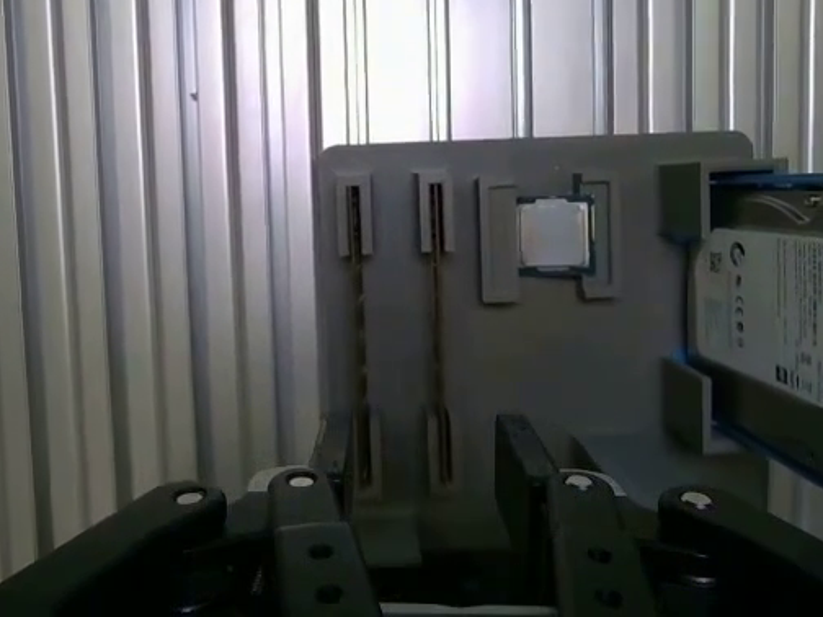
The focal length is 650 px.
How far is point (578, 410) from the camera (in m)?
0.308
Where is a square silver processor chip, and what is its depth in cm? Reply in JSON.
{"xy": [551, 224], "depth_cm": 29.4}
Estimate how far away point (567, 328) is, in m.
0.305
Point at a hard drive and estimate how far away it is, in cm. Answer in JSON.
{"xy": [794, 266], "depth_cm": 22.8}
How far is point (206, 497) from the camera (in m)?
0.102
